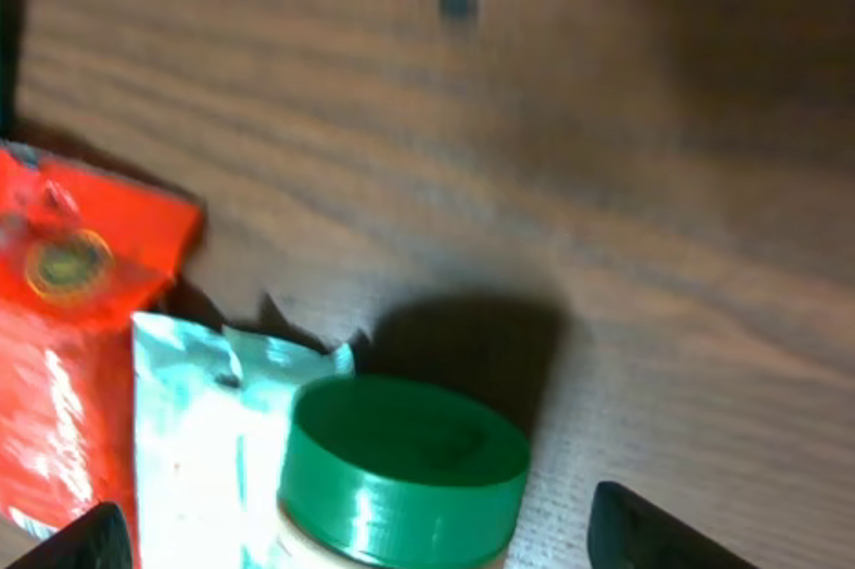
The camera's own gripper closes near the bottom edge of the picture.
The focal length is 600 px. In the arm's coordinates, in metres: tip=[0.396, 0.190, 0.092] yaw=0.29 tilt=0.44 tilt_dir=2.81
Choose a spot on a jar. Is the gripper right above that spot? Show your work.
Jar: pixel (405, 469)
Where the gripper would land: (444, 407)
Gap right in the image ≈ -0.002 m
Gap up in the image ≈ -0.006 m
Image right, in the arm's axes = (cos(yaw), sin(yaw)) = (cos(0.29), sin(0.29)) = (0.958, 0.286)
Image up, in the arm's axes = (-sin(yaw), cos(yaw)) = (-0.286, 0.958)
Move = gap right × image right + gap up × image up = -0.002 × (0.958, 0.286) + (-0.006) × (-0.286, 0.958) = (0.000, -0.006) m
Target = tip + move = (0.396, 0.190) + (0.000, -0.006) = (0.396, 0.184) m
Length of the move = √(0.000² + (-0.006)²) = 0.006 m
Lined up (within 0.02 m)? 0.006 < 0.02, so yes
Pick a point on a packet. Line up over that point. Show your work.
Packet: pixel (222, 381)
Where the gripper would land: (444, 407)
Gap right in the image ≈ -0.075 m
Gap up in the image ≈ -0.002 m
Image right, in the arm's axes = (cos(yaw), sin(yaw)) = (cos(0.29), sin(0.29)) = (0.958, 0.286)
Image up, in the arm's axes = (-sin(yaw), cos(yaw)) = (-0.286, 0.958)
Move = gap right × image right + gap up × image up = -0.075 × (0.958, 0.286) + (-0.002) × (-0.286, 0.958) = (-0.071, -0.023) m
Target = tip + move = (0.396, 0.190) + (-0.071, -0.023) = (0.325, 0.167) m
Length of the move = √((-0.071)² + (-0.023)²) = 0.075 m
Lined up before moving (within 0.02 m)? 0.075 ≥ 0.02, so no
